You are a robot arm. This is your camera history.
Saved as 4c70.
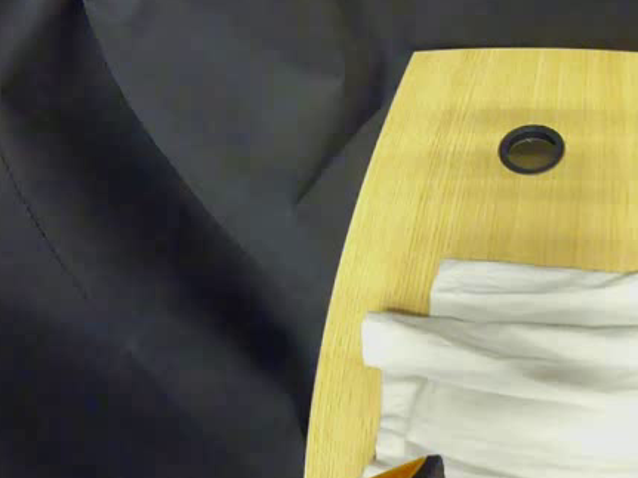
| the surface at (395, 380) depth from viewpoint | 29.8 cm |
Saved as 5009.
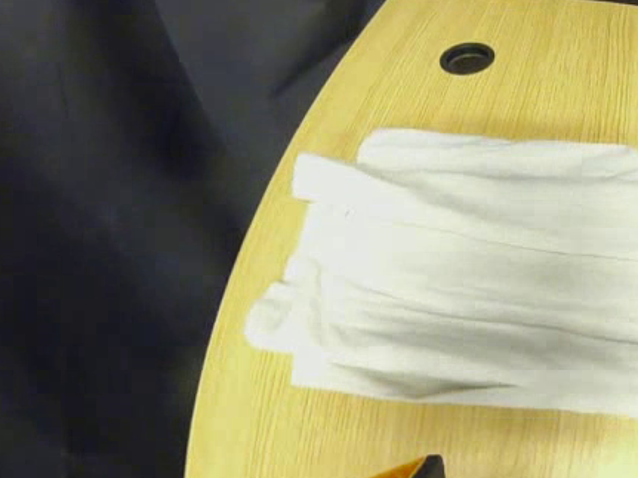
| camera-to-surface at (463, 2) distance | 48.7 cm |
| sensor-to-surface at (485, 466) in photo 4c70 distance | 24.5 cm |
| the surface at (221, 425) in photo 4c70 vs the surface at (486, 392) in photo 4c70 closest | the surface at (486, 392) in photo 4c70 |
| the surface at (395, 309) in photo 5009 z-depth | 31.5 cm |
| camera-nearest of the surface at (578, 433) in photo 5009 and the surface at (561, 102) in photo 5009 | the surface at (578, 433) in photo 5009 |
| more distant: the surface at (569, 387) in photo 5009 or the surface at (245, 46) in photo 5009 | the surface at (245, 46) in photo 5009 |
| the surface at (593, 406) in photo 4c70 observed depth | 22.8 cm |
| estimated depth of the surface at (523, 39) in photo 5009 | 41.6 cm |
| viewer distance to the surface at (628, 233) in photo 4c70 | 27.4 cm |
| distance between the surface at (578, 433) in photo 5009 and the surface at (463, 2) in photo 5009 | 52.3 cm |
